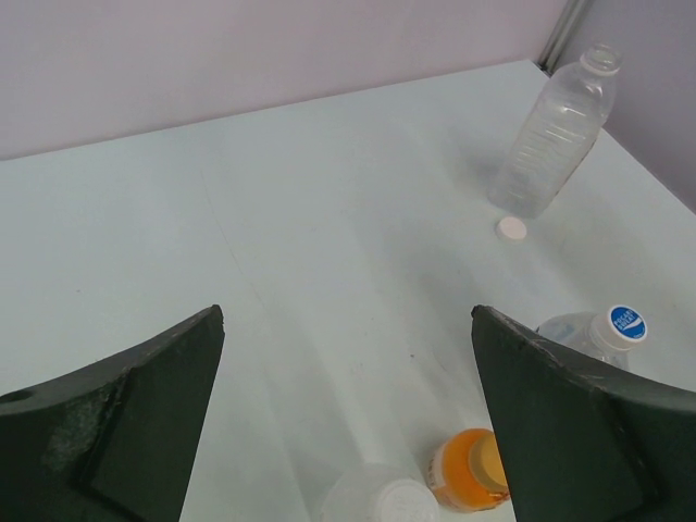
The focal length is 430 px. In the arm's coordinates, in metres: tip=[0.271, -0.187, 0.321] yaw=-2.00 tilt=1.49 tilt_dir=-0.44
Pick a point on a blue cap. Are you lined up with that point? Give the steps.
Blue cap: pixel (625, 322)
Where the gripper would land if lowered straight down: (316, 467)
Error right in the image ≈ 0.209 m
Error up in the image ≈ 0.064 m
Image right, in the arm's axes = (cos(yaw), sin(yaw)) = (cos(-2.00), sin(-2.00)) = (-0.416, -0.909)
Image up, in the arm's axes = (-sin(yaw), cos(yaw)) = (0.909, -0.416)
Move = error right × image right + error up × image up = 0.209 × (-0.416, -0.909) + 0.064 × (0.909, -0.416) = (-0.029, -0.217) m
New position = tip + move = (0.271, -0.187) + (-0.029, -0.217) = (0.242, -0.404) m
Distance to move = √((-0.029)² + (-0.217)²) = 0.219 m
Lined up (within 0.02 m)? 0.219 ≥ 0.02, so no
